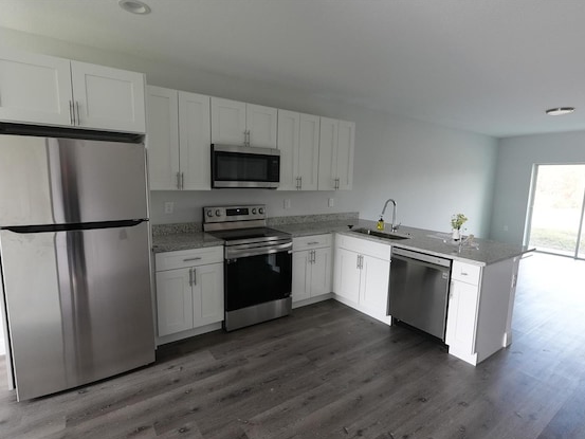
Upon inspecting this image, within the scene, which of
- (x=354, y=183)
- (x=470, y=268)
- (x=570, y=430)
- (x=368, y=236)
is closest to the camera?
(x=570, y=430)

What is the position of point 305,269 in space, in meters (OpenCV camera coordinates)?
(0.15, 0.58, 3.60)

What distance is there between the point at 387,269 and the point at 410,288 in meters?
0.31

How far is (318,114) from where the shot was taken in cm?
425

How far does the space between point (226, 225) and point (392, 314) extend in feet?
6.67

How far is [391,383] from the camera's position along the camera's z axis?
235cm

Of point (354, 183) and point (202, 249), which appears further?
point (354, 183)

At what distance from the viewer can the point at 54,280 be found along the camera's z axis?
82.4 inches

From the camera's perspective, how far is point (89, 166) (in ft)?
6.92

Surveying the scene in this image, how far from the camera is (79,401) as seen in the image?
2.13 metres

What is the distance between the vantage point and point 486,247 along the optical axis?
2.90m

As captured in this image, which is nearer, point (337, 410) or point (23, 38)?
point (337, 410)

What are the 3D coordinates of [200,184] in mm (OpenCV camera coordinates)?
(-913, -347, 3084)

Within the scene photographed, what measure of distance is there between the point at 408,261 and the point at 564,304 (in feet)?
8.76

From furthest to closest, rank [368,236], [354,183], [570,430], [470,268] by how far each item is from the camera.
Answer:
[354,183]
[368,236]
[470,268]
[570,430]

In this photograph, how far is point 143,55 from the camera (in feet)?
9.60

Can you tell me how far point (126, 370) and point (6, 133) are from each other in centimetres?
187

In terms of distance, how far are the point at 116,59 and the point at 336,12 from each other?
2102 millimetres

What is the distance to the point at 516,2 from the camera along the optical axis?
1836 mm

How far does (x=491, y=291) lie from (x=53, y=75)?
3.66m

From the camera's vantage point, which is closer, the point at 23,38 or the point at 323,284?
the point at 23,38

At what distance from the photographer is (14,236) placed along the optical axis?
197 centimetres

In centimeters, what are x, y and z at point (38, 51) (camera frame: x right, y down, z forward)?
(-210, -139, 259)
